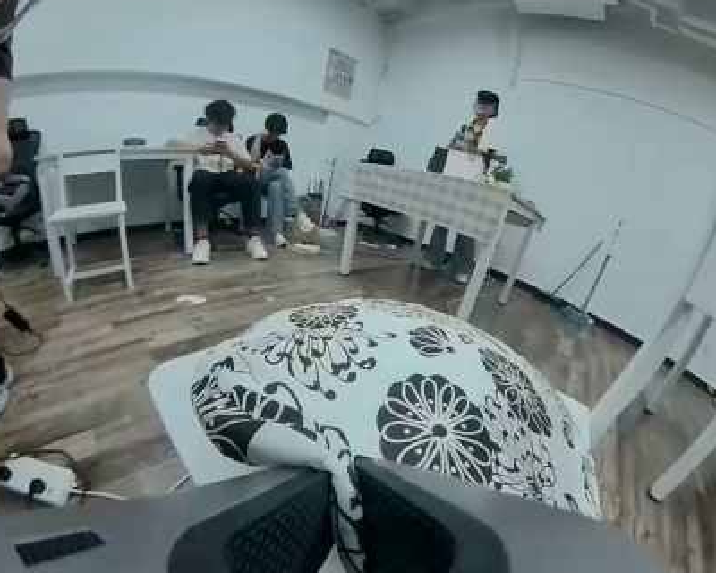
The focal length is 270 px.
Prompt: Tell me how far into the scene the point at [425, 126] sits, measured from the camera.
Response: 3082 millimeters.

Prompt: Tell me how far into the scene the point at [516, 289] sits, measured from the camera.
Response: 2613 millimeters.

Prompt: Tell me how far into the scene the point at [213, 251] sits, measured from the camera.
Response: 1942 millimeters.

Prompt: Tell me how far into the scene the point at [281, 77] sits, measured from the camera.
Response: 2514 millimeters.

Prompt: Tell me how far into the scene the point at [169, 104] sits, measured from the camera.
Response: 1966 millimeters.

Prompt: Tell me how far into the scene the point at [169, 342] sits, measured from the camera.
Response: 875 millimeters.

